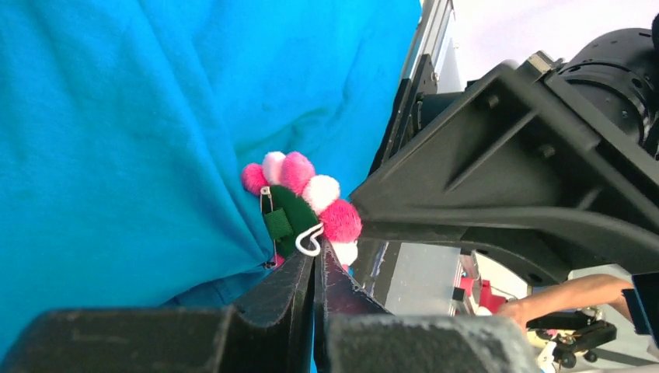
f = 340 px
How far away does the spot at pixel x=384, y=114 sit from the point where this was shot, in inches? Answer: 15.1
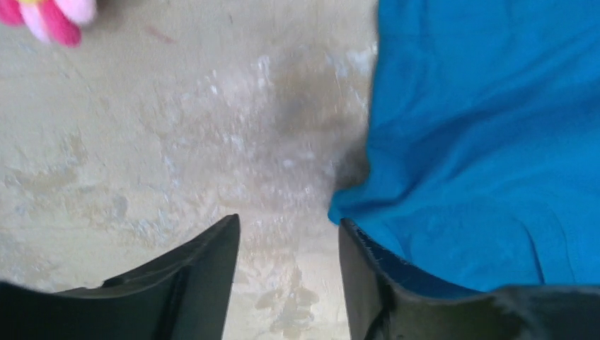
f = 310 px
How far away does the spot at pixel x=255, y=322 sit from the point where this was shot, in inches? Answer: 9.3
